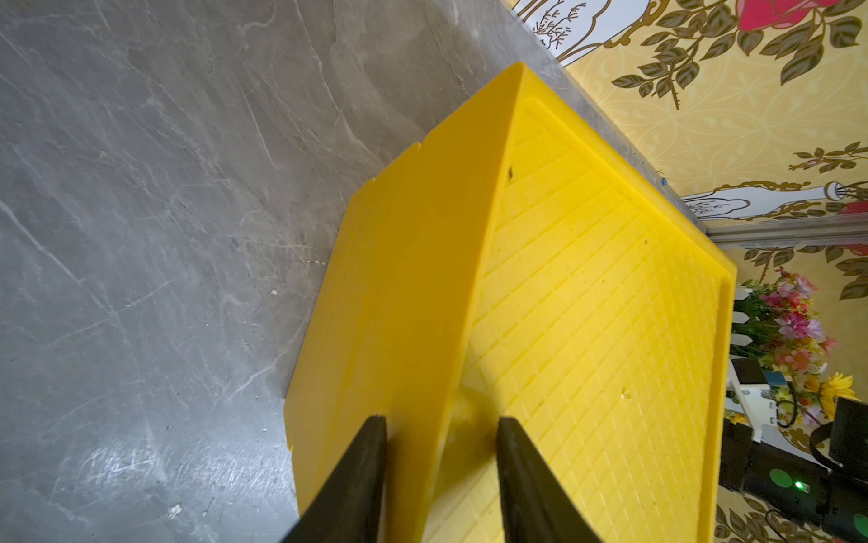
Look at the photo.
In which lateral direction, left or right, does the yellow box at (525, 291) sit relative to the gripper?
Hmm, right.
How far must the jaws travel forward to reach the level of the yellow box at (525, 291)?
0.027 m.
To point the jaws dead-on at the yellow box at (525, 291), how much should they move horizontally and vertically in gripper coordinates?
Go 0.031 m right and 0.033 m up.
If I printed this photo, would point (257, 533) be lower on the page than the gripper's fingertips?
Yes.
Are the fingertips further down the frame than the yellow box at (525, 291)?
Yes.
